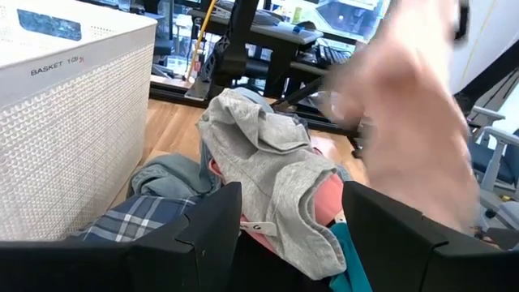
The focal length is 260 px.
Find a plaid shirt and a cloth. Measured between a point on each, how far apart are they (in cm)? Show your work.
Plaid shirt: at (144, 212), depth: about 24.4 cm
Cloth: at (256, 141), depth: about 24.6 cm
Difference in the image plane: about 12.4 cm
Depth difference = 24.6 - 24.4 = 0.2 cm
Distance = sqrt(difference in the image plane^2 + depth difference^2) = sqrt(12.4^2 + 0.2^2) = 12.4 cm
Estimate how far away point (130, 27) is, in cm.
36.5
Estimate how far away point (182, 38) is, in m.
3.069
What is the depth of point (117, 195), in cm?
37.6
